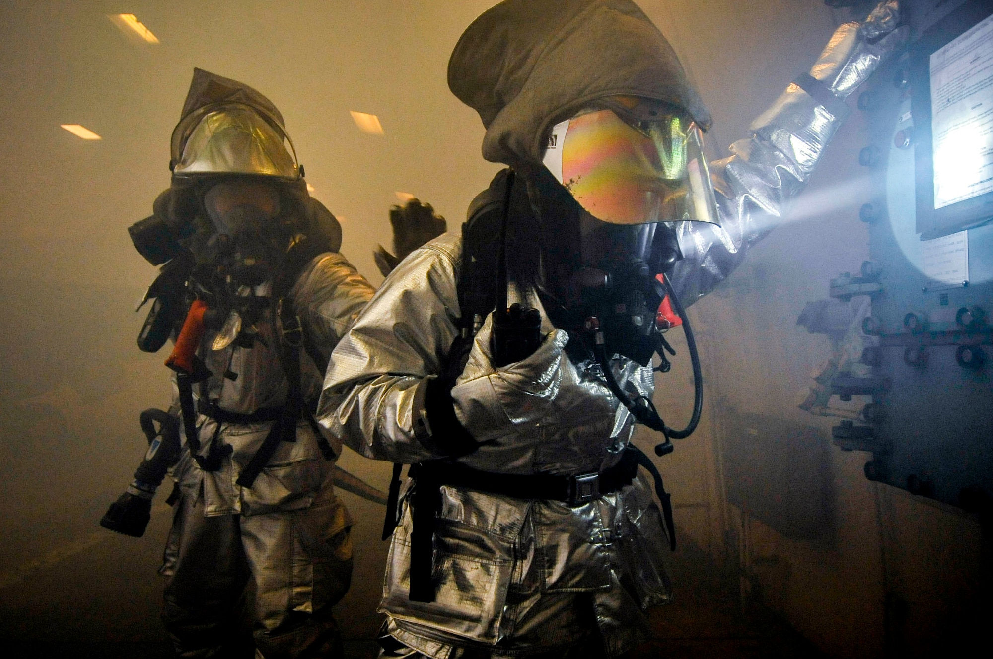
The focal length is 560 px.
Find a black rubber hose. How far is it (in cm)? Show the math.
Location: (692, 360)
Edges: (666, 275), (692, 431)
Span in the image = sqrt((692 - 666)^2 + (431 - 275)^2) = 158 px
Physical span: about 28.6 cm
Distance from the camera = focal length * physical span / span in the image = 560 * 28.6 / 158 = 101.4 cm
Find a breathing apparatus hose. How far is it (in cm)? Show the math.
Location: (644, 403)
Edges: (664, 276), (670, 450)
Span in the image = sqrt((670 - 664)^2 + (450 - 276)^2) = 174 px
Physical span: about 29.2 cm
Distance from the camera = focal length * physical span / span in the image = 560 * 29.2 / 174 = 94.0 cm
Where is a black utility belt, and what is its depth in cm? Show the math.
Location: (530, 481)
Edges: (411, 475), (629, 483)
Span in the image = sqrt((629 - 411)^2 + (483 - 475)^2) = 218 px
Physical span: about 37.4 cm
Distance from the camera = focal length * physical span / span in the image = 560 * 37.4 / 218 = 96.1 cm
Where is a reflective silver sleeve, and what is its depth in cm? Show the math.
Location: (394, 355)
Edges: (356, 448), (446, 234)
Span in the image = sqrt((446 - 356)^2 + (448 - 234)^2) = 232 px
Physical span: about 38.9 cm
Distance from the camera = focal length * physical span / span in the image = 560 * 38.9 / 232 = 93.9 cm
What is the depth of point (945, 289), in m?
1.10
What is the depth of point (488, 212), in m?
0.98
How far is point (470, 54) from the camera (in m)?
1.08
